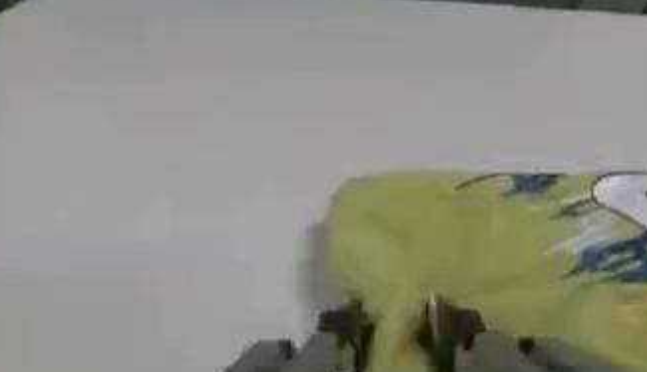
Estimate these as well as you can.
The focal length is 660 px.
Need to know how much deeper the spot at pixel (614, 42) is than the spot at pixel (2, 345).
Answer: The spot at pixel (614, 42) is 9.8in farther back.
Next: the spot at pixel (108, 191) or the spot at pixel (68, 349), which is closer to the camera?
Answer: Going with the spot at pixel (68, 349).
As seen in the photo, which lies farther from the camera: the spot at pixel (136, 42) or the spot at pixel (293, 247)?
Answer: It would be the spot at pixel (136, 42).
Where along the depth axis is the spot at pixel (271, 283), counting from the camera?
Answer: 9.2in or so.
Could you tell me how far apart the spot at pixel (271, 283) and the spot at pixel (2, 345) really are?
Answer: Somewhere around 3.4in.
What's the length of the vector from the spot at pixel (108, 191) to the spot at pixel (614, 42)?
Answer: About 14.3in apart.
